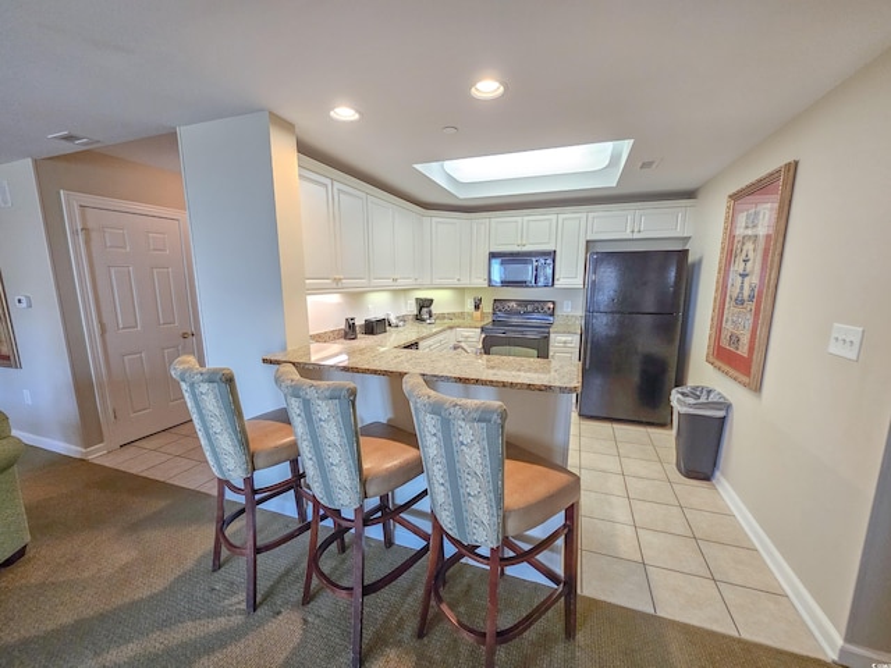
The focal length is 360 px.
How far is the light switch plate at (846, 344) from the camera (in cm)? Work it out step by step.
Opposite edges: (849, 325), (842, 358)
Actual size ≈ 13.6 cm
Size in pixels = √((849 - 842)² + (358 - 325)²) = 34 px
Depth = focal length × actual size / size in pixels = 360 × 13.6 / 34 = 144.0 cm
